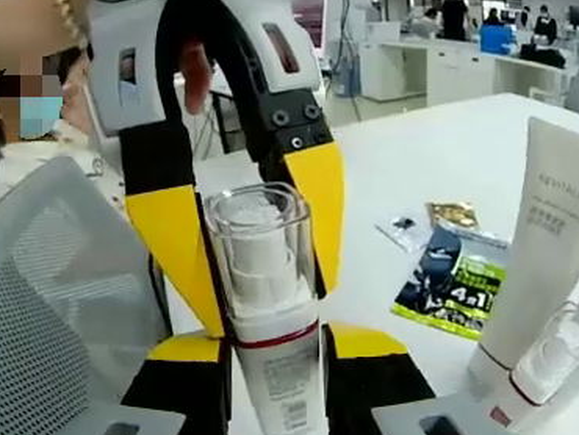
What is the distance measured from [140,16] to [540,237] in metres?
0.211

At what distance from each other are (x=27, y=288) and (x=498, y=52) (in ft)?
9.753

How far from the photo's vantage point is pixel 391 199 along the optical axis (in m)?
0.444

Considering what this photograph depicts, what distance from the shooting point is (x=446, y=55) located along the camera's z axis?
2.384m

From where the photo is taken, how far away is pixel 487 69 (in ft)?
6.725

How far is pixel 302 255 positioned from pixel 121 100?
0.245 feet

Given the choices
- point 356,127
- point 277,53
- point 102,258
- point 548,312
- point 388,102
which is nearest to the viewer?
point 277,53

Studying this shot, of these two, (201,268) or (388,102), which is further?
(388,102)

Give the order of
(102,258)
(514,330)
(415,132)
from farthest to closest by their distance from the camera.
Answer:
(415,132) → (102,258) → (514,330)

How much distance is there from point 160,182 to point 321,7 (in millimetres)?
747

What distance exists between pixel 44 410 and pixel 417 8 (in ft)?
18.982

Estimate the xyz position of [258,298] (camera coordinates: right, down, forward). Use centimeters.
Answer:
(-0.8, 2.3, 9.2)

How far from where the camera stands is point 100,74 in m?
0.092

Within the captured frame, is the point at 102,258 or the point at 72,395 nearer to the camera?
the point at 72,395

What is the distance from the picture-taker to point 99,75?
0.302 ft

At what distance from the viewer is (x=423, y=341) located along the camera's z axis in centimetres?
24.6

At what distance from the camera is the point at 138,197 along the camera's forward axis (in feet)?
0.288

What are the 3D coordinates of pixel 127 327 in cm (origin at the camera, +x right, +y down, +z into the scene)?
(-15.1, 10.8, 27.6)

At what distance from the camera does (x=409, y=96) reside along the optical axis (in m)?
3.397

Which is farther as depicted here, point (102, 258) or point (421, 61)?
point (421, 61)

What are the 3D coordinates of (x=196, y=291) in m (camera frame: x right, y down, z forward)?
(-0.026, 0.022, 0.091)

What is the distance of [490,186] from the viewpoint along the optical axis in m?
0.436

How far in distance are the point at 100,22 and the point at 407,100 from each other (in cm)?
376.4
